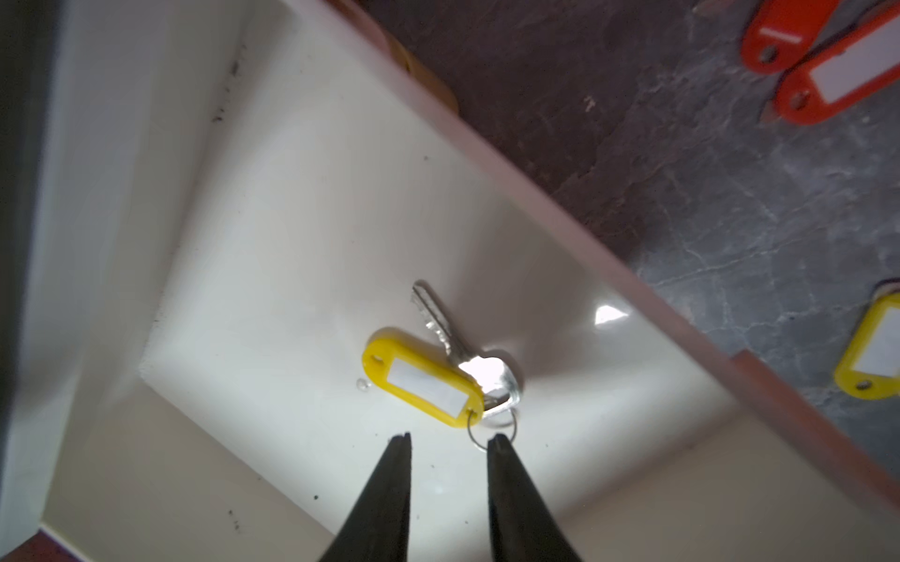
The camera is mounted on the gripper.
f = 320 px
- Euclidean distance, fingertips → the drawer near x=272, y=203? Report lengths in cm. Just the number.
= 9.7
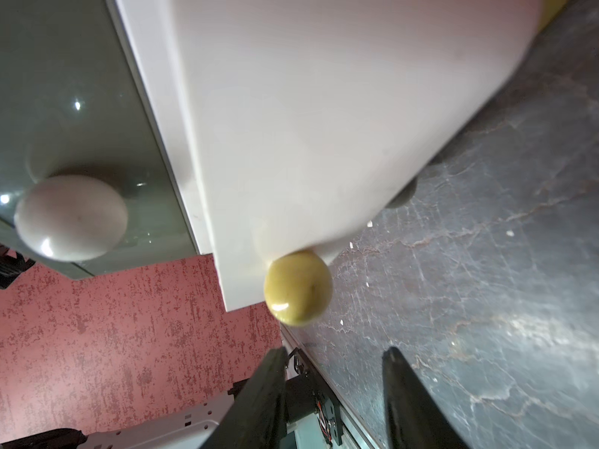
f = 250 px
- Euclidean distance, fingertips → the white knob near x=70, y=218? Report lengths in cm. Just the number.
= 10.0
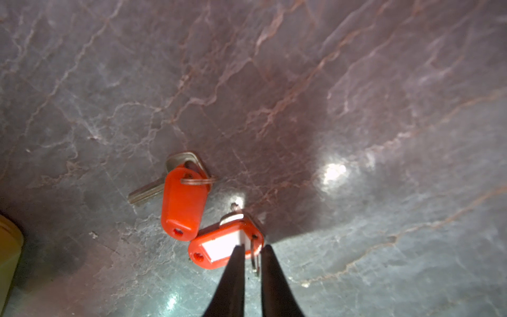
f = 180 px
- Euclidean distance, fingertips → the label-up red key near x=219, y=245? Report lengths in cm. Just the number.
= 2.0
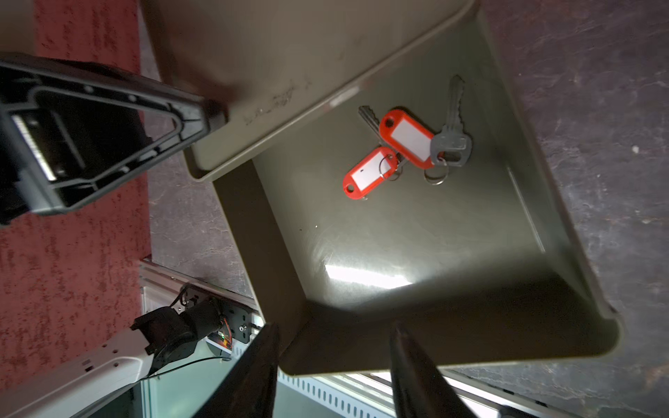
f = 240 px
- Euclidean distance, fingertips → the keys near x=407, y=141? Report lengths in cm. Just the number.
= 13.0
